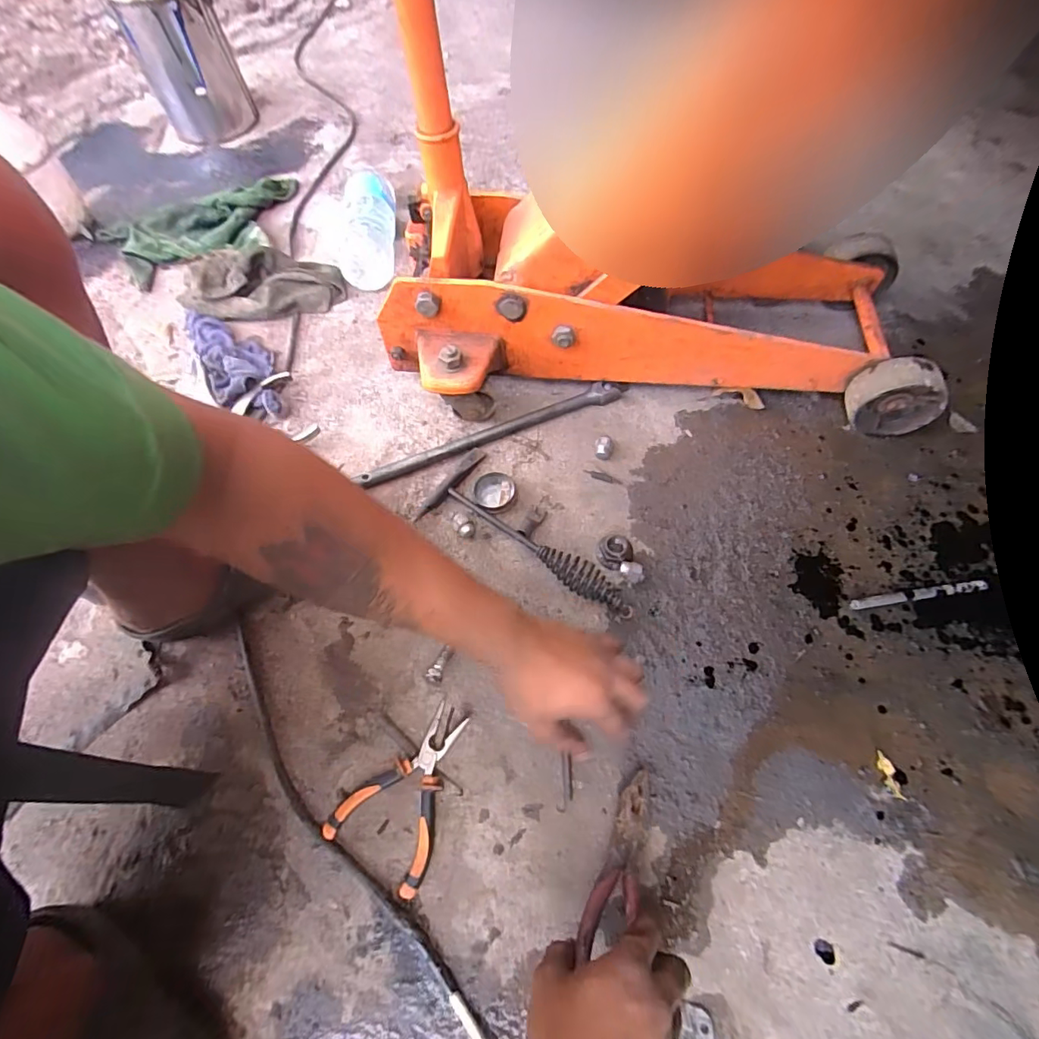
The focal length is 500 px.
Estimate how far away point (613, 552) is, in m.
0.544
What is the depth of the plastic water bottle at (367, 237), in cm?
79.7
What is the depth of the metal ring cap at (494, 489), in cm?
59.5
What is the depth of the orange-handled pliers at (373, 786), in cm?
45.3
